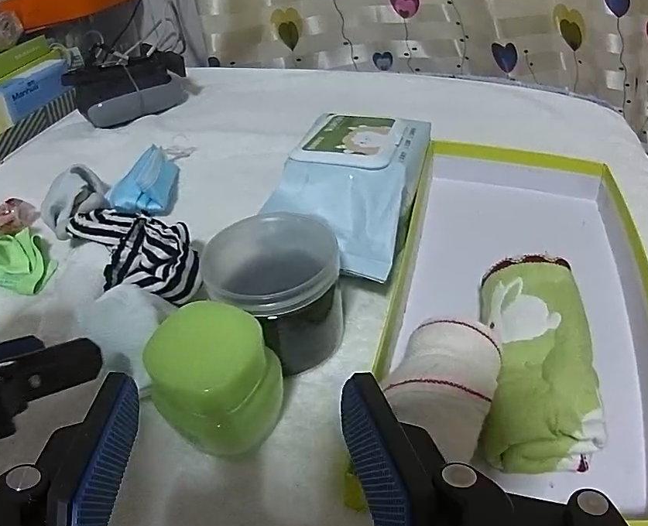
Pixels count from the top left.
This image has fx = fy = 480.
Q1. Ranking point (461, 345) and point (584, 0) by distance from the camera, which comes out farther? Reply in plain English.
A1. The farther one is point (584, 0).

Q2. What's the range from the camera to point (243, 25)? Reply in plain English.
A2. Estimated at 70.8 cm.

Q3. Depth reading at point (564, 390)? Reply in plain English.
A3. That's 18.2 cm.

